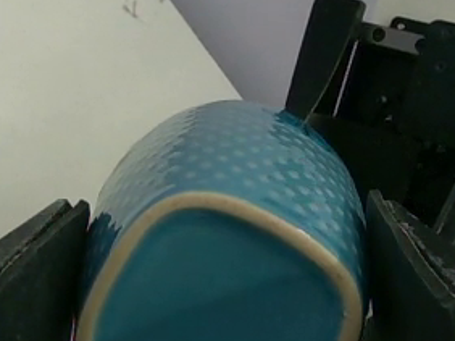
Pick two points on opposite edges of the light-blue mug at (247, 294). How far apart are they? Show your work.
Actual span ≈ 5.5 cm
Endpoints: (81, 294), (365, 294)
Span in pixels = 365 − 81 = 284 px
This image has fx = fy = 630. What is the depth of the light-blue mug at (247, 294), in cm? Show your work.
Depth = focal length × actual span ÷ span in pixels = 630 × 5.5 ÷ 284 = 12.2 cm
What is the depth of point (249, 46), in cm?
91.8
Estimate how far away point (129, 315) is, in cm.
11.7
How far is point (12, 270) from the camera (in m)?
0.101
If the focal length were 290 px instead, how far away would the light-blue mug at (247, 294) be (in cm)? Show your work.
Depth = focal length × actual span ÷ span in pixels = 290 × 5.5 ÷ 284 = 5.6 cm
